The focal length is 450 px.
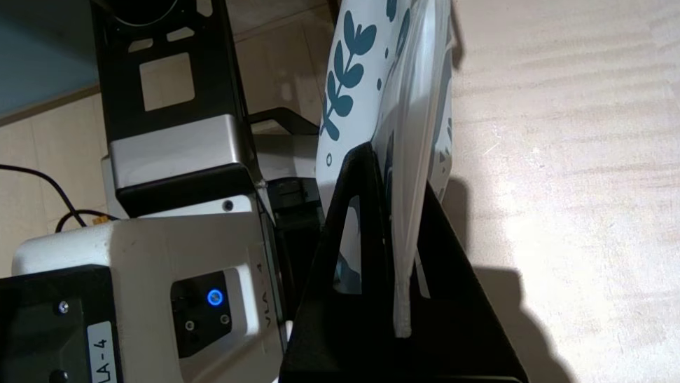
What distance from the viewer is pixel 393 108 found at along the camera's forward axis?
93mm

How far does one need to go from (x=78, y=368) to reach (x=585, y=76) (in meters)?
0.291

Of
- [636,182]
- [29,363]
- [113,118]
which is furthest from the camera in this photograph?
[113,118]

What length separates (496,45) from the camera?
0.829ft

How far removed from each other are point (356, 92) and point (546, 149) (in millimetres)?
155

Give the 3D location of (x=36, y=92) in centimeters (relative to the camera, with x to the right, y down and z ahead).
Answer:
(-78.1, -25.4, 115.1)

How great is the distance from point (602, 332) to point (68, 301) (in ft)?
0.859

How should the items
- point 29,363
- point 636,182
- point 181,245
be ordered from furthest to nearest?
point 181,245 → point 636,182 → point 29,363

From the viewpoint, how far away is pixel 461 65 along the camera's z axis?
256mm

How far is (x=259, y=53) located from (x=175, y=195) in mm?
727

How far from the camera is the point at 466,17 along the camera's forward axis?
257mm

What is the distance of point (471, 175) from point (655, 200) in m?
0.093

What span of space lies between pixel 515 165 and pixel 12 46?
108.0 cm

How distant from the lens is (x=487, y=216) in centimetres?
25.0

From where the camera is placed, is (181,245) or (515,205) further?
(181,245)

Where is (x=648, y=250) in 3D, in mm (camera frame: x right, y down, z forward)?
(158, 30, 230)

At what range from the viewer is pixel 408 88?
8.3cm

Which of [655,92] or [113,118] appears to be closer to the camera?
[655,92]

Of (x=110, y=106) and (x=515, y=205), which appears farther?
(x=110, y=106)

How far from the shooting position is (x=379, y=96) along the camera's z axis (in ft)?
0.400

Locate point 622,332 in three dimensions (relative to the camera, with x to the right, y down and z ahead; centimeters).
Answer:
(14.4, 7.2, 23.1)

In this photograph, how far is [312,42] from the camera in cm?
108.7

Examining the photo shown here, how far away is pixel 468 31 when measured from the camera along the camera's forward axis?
0.256 metres
